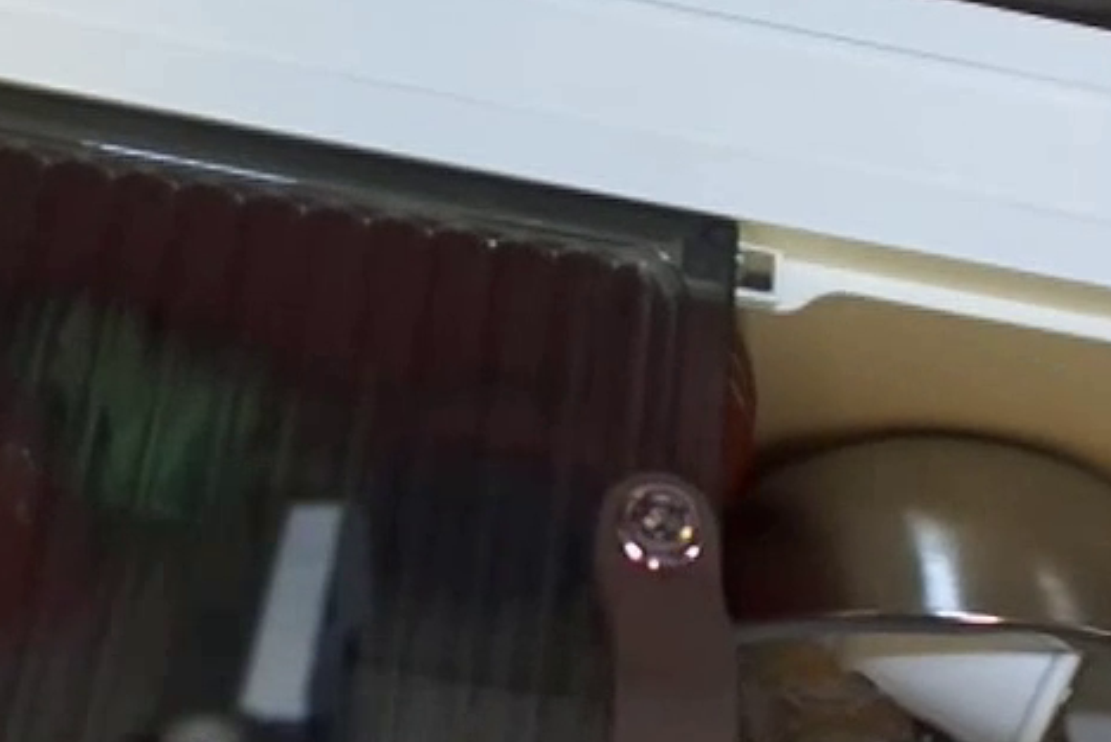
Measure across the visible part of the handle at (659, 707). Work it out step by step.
True size ~ 1.9 cm
Edges: (613, 706), (736, 711)
Size in pixels = sqrt((736 - 613)**2 + (711 - 706)**2) = 123 px
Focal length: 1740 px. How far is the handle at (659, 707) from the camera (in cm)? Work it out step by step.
Distance from the camera = focal length * true size / size in pixels = 1740 * 1.9 / 123 = 26.9 cm
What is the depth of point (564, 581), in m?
0.293
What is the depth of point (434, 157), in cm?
31.7
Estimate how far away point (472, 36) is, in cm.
32.8
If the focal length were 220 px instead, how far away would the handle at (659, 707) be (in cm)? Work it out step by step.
Distance from the camera = focal length * true size / size in pixels = 220 * 1.9 / 123 = 3.4 cm
